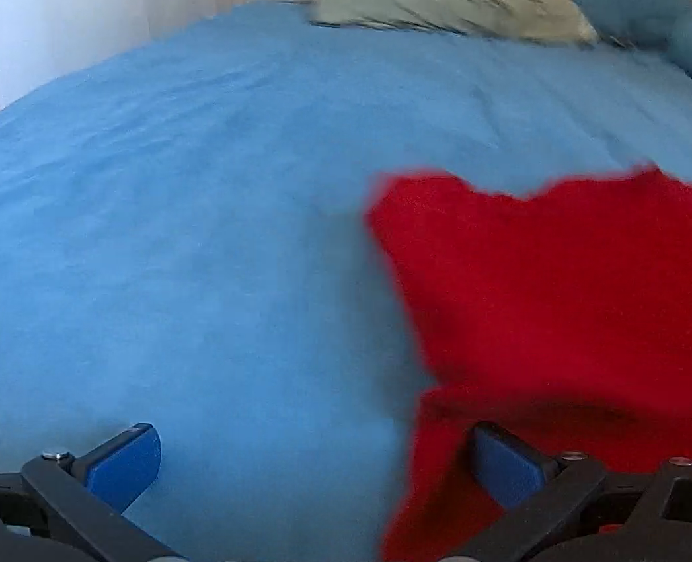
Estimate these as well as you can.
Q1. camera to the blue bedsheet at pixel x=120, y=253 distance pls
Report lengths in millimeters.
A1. 220 mm

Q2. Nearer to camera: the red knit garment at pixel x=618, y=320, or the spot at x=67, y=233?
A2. the red knit garment at pixel x=618, y=320

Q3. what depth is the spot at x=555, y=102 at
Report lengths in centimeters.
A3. 49.2 cm

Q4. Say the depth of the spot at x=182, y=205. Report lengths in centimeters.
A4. 26.1 cm

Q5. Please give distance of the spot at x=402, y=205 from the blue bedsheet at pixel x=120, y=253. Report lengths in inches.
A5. 5.5 in

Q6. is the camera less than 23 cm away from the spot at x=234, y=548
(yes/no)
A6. yes

